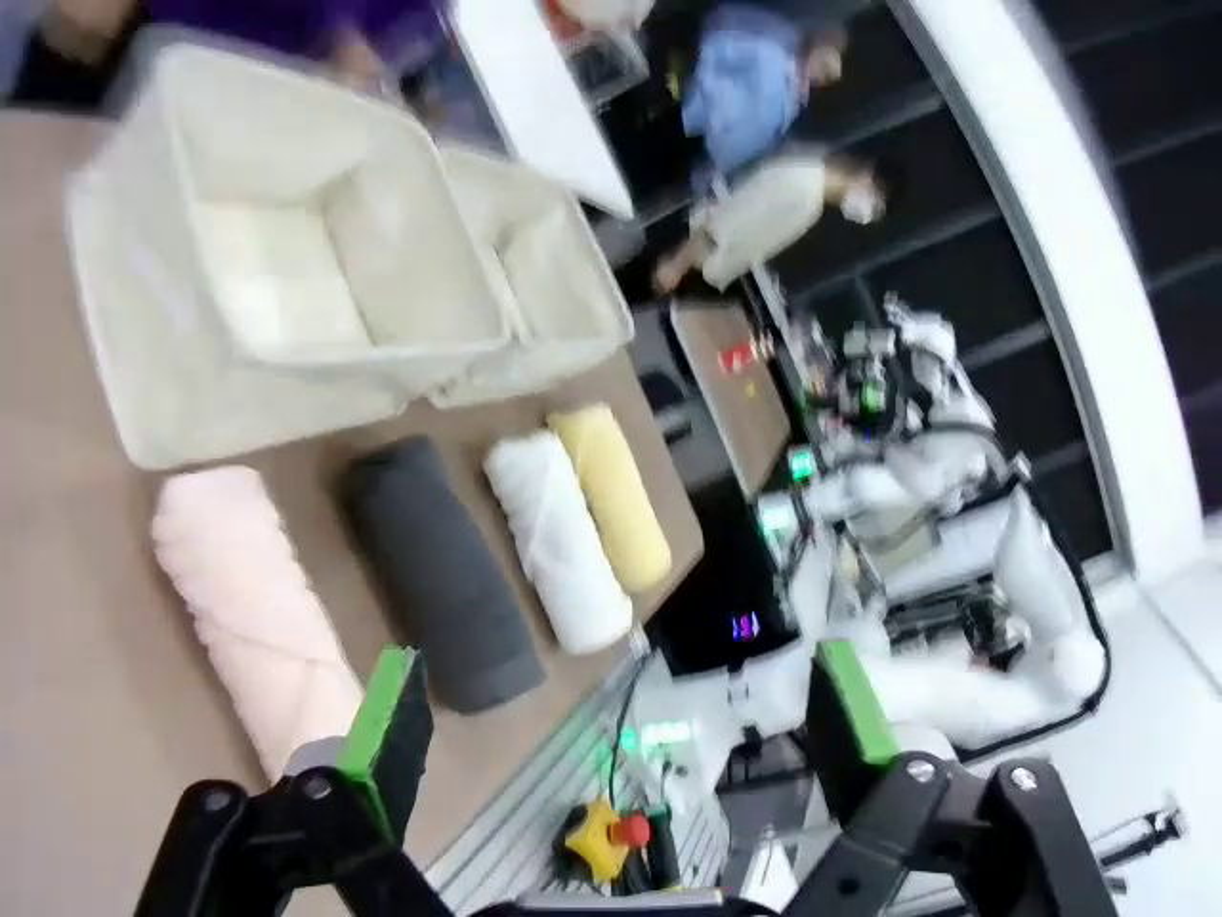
**Could you tell me the width of the white towel at pixel (531, 476)? No need to be exact. Reply in plain English.**
3 inches

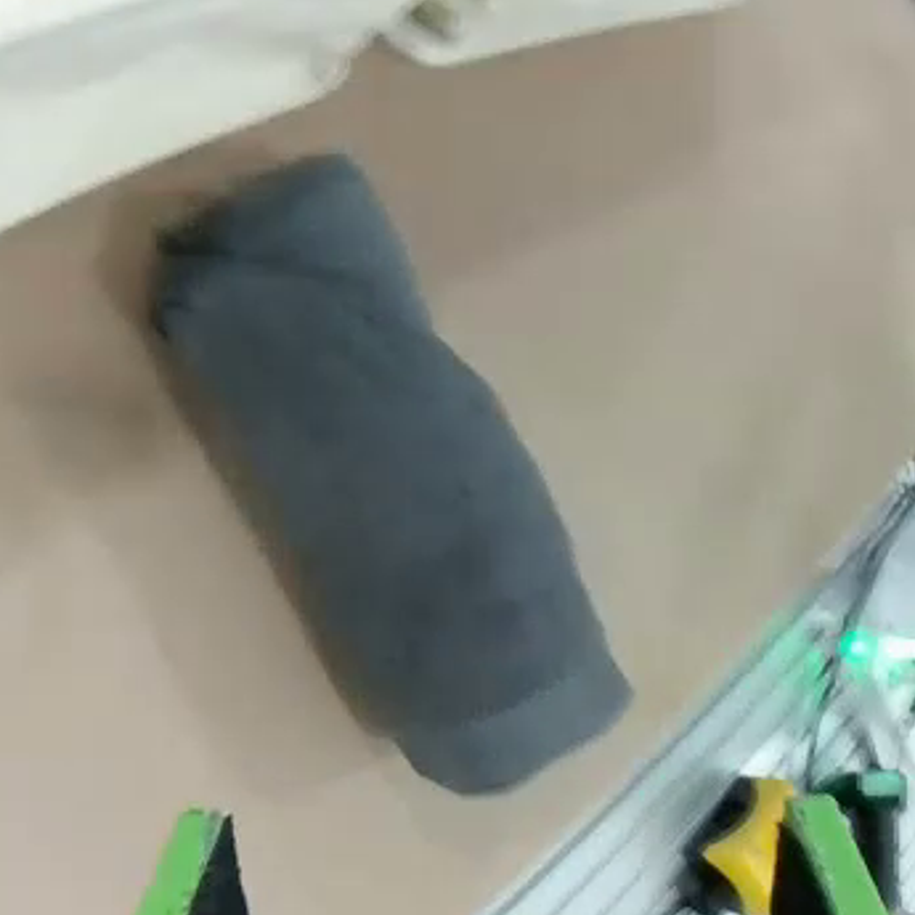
**Could you tell me the width of the dark grey towel? No need to be exact. Reply in plain English.**
3 inches

